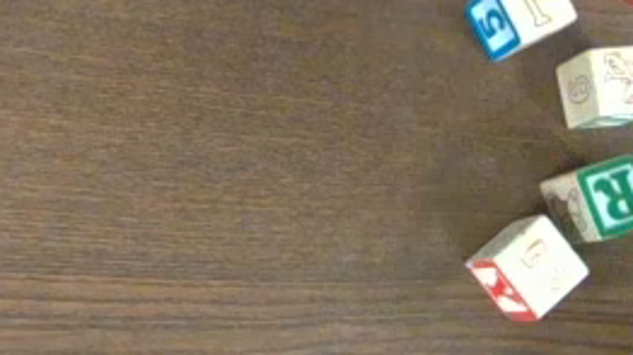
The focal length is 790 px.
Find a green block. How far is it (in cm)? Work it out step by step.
Position in the image: (614, 184)
Edge pixels: (606, 163), (629, 229)
Size in the image = sqrt((629 - 606)**2 + (229 - 163)**2) = 70 px
Real size ~ 2.9 cm
Depth = focal length * real size / size in the image = 790 * 2.9 / 70 = 32.7 cm
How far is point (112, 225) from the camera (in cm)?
32.9
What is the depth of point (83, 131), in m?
0.34
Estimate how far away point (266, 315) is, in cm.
32.9
